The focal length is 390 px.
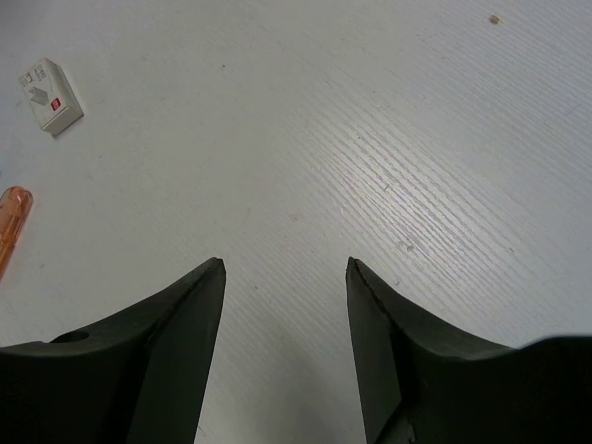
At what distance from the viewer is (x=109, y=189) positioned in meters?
0.300

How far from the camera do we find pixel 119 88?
314 mm

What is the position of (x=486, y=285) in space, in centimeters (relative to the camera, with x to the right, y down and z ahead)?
(11.2, 3.7, 22.7)

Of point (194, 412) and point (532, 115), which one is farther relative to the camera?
point (532, 115)

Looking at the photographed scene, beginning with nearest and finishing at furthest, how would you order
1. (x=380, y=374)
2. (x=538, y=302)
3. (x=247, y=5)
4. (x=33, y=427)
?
(x=33, y=427)
(x=380, y=374)
(x=538, y=302)
(x=247, y=5)

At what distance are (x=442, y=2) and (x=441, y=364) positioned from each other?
0.279m

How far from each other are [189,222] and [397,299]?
20.5 cm

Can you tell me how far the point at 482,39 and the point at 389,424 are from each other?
0.255 metres

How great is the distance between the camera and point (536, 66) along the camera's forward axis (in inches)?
9.44

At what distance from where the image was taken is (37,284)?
0.303m

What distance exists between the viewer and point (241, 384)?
25.2 cm

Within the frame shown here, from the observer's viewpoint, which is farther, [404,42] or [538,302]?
[404,42]

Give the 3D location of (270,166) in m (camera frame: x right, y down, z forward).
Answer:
(-0.018, -0.038, 0.272)

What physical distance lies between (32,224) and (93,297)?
0.085 metres

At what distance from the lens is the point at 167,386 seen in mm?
88

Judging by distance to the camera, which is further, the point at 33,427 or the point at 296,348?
the point at 296,348

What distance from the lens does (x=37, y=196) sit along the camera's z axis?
1.038 ft

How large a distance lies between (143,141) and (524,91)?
0.873ft

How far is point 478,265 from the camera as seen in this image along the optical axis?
23.0 cm

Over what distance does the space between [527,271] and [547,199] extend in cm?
4.4

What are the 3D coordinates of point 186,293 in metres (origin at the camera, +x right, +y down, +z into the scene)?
(-0.029, 0.019, 0.105)

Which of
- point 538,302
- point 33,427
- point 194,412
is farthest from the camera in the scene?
point 538,302

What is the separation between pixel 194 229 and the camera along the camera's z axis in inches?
10.94
